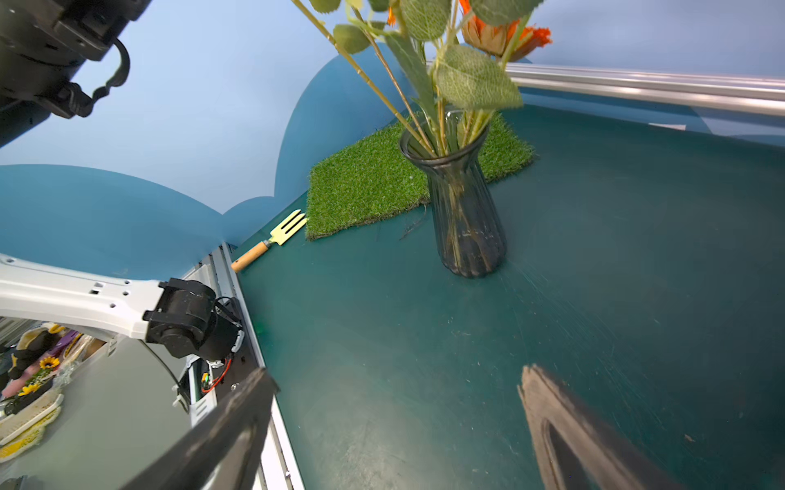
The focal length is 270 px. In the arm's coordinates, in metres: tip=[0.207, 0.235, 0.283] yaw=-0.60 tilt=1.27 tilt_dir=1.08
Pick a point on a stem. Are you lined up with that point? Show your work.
Stem: pixel (429, 150)
Going straight down, the gripper lands at: (482, 486)
Error right in the picture ≈ 0.019 m, after correcting for the viewing angle (in raw pixels, the point is left of the landing spot)
Error up in the picture ≈ 0.259 m
Picture right, in the arm's axes = (cos(yaw), sin(yaw)) = (cos(-0.60), sin(-0.60)) = (0.825, -0.565)
Picture up, in the arm's axes = (-sin(yaw), cos(yaw)) = (0.565, 0.825)
Move = error right × picture right + error up × picture up = 0.019 × (0.825, -0.565) + 0.259 × (0.565, 0.825) = (0.162, 0.203) m
Target = tip + move = (0.207, 0.235) + (0.162, 0.203) = (0.369, 0.438) m
Length of the move = √(0.162² + 0.203²) = 0.260 m
Lined up (within 0.02 m)? 0.260 ≥ 0.02, so no
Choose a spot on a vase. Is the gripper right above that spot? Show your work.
Vase: pixel (467, 225)
Going straight down, the gripper lands at: (482, 486)
Error right in the picture ≈ 0.044 m, after correcting for the viewing angle (in raw pixels, the point is left of the landing spot)
Error up in the picture ≈ 0.232 m
Picture right, in the arm's axes = (cos(yaw), sin(yaw)) = (cos(-0.60), sin(-0.60)) = (0.825, -0.565)
Picture up, in the arm's axes = (-sin(yaw), cos(yaw)) = (0.565, 0.825)
Move = error right × picture right + error up × picture up = 0.044 × (0.825, -0.565) + 0.232 × (0.565, 0.825) = (0.167, 0.167) m
Target = tip + move = (0.207, 0.235) + (0.167, 0.167) = (0.374, 0.402) m
Length of the move = √(0.167² + 0.167²) = 0.236 m
Lined up (within 0.02 m)? 0.236 ≥ 0.02, so no
